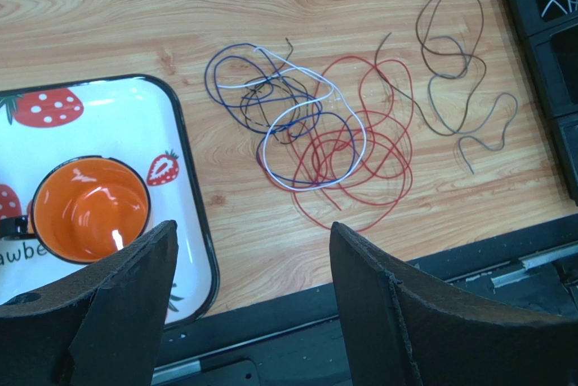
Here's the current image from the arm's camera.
Operator: how far left or right do the fingers have to go to be in line with the orange mug
Robot: Left 163 millimetres
Operator: How far does the hand need to go straight ahead to be even with the strawberry-print tray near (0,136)?
Robot: Roughly 189 millimetres
Operator: Still short of the orange mug after the jaws advance 78 millimetres straight ahead?
Robot: Yes
Operator: Where is the strawberry-print tray left-right relative to the gripper fingers, and how far?
Robot: Left 258 millimetres
